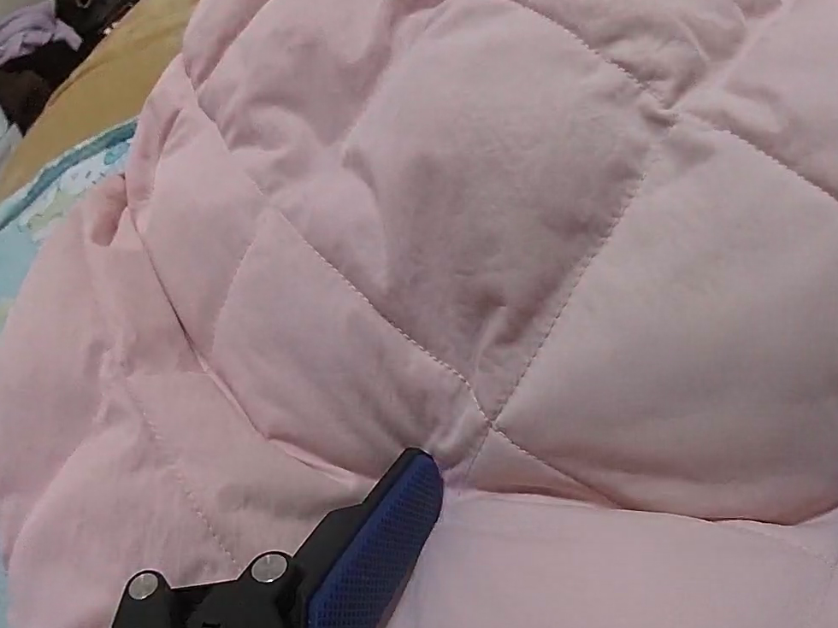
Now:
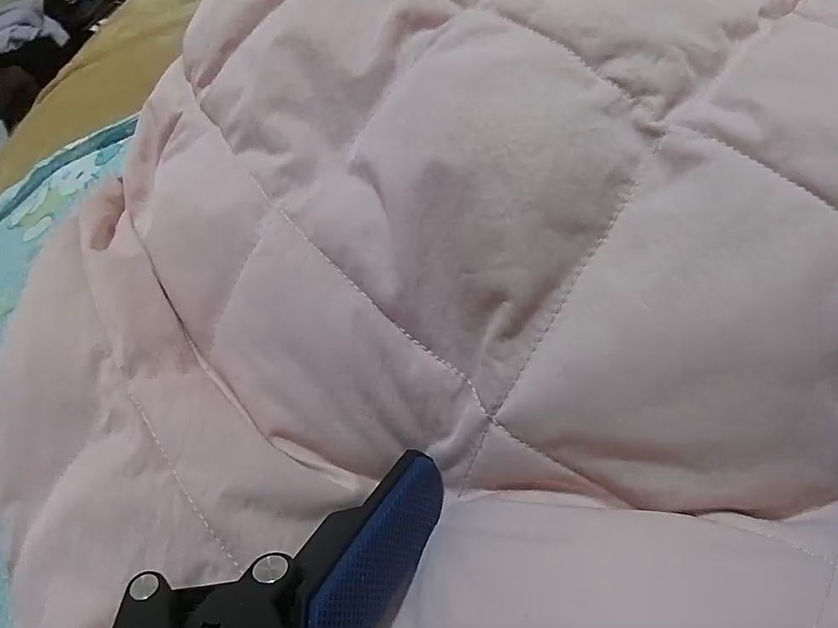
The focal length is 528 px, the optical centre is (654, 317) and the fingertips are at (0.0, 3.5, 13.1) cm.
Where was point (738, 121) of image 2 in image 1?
[752, 111]
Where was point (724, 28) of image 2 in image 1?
[740, 4]
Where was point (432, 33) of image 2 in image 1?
[428, 15]
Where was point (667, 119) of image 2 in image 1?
[677, 106]
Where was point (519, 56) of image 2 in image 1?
[518, 39]
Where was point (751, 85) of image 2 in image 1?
[767, 70]
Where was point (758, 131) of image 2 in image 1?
[773, 122]
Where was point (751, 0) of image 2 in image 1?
out of view
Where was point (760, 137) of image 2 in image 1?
[775, 130]
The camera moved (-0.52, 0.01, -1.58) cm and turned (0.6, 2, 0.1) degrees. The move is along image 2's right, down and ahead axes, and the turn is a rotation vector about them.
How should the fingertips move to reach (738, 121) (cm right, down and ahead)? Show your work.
Same point in image 1: (752, 111)
Lens distortion: too large to triangulate
Depth ≈ 11.2 cm
Right of the camera ≈ 1.9 cm
Down from the camera ≈ -4.4 cm
Offset = (right, down, depth) − fingertips = (1.9, -4.4, 11.2) − (0.0, 3.5, 13.1) = (1.9, -7.9, -1.9) cm
Is that point where the fingertips would close? no
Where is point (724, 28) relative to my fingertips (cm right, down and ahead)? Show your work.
Same point in image 1: (740, 4)
Lens distortion: too large to triangulate
Depth ≈ 12.5 cm
Right of the camera ≈ 1.9 cm
Down from the camera ≈ -7.7 cm
Offset = (right, down, depth) − fingertips = (1.9, -7.7, 12.5) − (0.0, 3.5, 13.1) = (1.9, -11.2, -0.6) cm
Is that point where the fingertips would close? no
